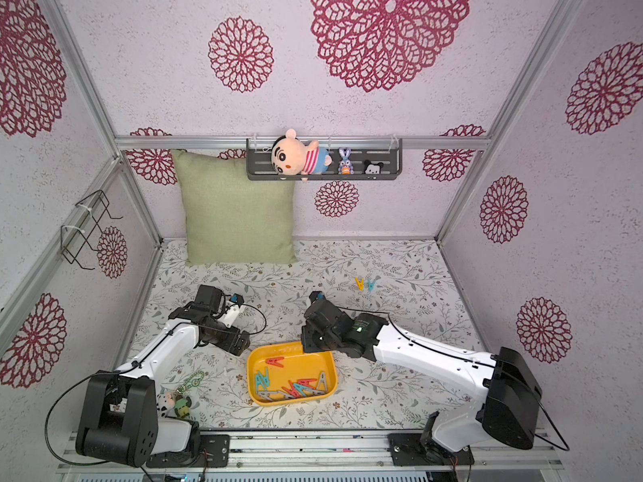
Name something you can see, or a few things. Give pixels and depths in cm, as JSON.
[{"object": "plush keychain with green ring", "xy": [182, 402], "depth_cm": 82.0}, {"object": "green cushion pillow", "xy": [258, 213], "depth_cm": 100.1}, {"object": "grey clothespin", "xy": [264, 394], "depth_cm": 83.6}, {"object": "grey clothespin", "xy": [322, 374], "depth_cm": 87.1}, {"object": "teal clothespin", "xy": [299, 389], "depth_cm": 84.5}]
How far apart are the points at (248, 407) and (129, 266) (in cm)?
65.8
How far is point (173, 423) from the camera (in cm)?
59.9
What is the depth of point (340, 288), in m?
1.08
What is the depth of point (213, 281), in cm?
111.2
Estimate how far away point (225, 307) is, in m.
0.78
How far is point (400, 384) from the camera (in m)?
0.87
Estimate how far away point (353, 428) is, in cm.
79.2
